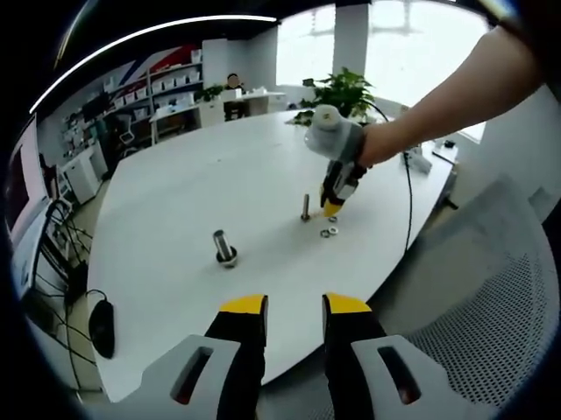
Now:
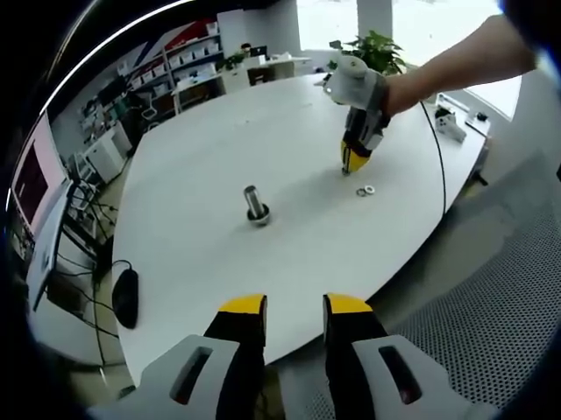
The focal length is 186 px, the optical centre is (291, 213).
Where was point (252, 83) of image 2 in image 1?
[227, 117]
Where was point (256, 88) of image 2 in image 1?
[231, 124]
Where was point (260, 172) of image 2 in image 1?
[230, 214]
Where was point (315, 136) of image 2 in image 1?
[283, 177]
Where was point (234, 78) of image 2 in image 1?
[211, 110]
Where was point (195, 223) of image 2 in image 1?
[167, 261]
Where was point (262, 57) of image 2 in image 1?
[239, 90]
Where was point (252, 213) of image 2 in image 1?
[220, 256]
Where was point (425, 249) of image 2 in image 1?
[390, 283]
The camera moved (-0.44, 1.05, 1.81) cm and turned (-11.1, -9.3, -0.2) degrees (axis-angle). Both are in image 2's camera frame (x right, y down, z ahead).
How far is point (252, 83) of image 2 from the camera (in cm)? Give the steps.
Match in image 1: (227, 117)
Lens distortion: too large to triangulate
Depth ≈ 292.7 cm
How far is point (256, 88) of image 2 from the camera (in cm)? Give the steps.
Match in image 1: (231, 124)
Lens distortion: too large to triangulate
Depth ≈ 88.1 cm
